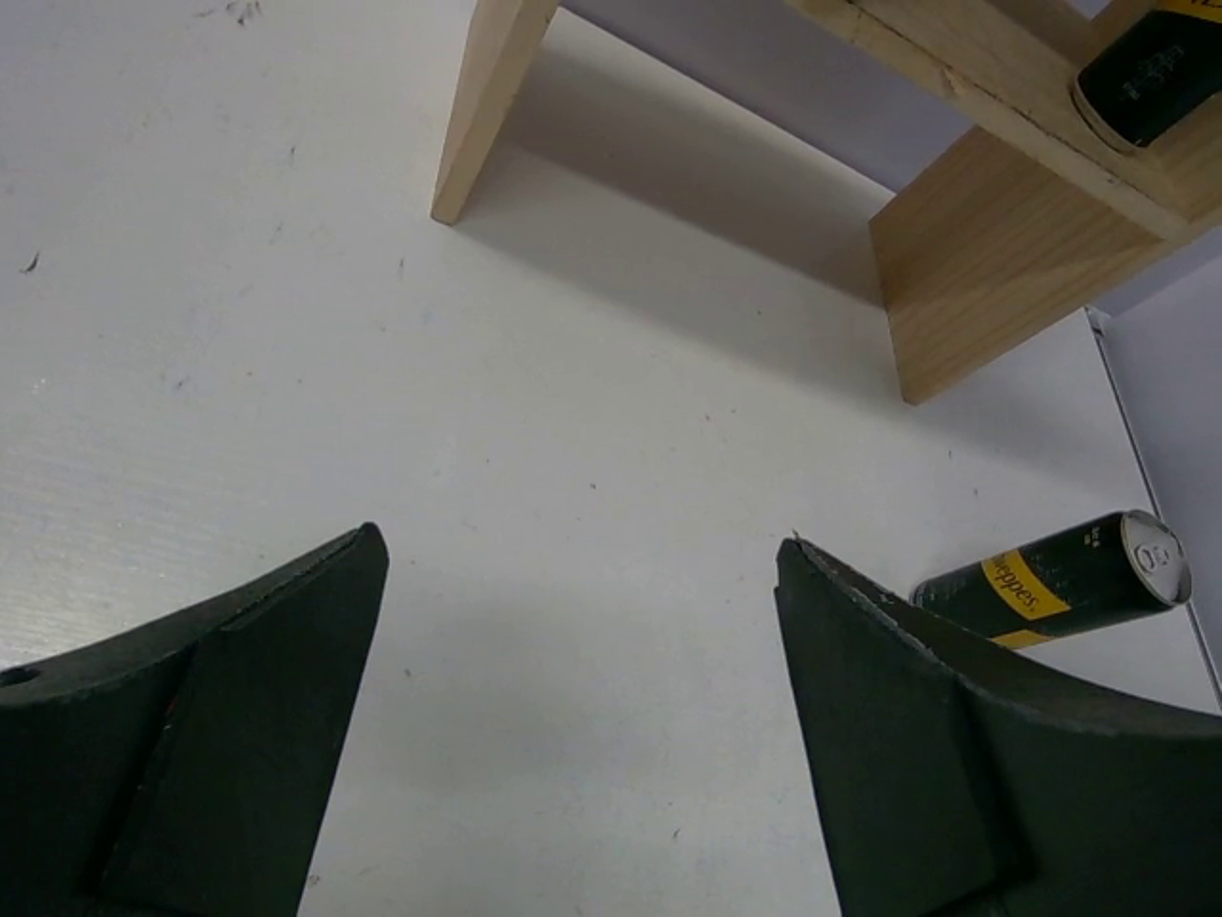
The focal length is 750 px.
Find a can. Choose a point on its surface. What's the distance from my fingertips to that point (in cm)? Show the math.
Where the fingertips would meet: pixel (578, 552), depth ≈ 14.9 cm
Can: pixel (1114, 568), depth ≈ 38.1 cm
Forward = object depth - fingertip depth = 38.1 - 14.9 = 23.2 cm
Right of the fingertips ≈ 26.7 cm
Down from the fingertips ≈ 3.6 cm
Distance = sqrt(forward^2 + right^2 + down^2) = sqrt(23.2^2 + 26.7^2 + 3.6^2) = 35.6 cm
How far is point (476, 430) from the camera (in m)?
0.39
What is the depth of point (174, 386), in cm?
32.9
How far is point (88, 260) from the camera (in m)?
0.33
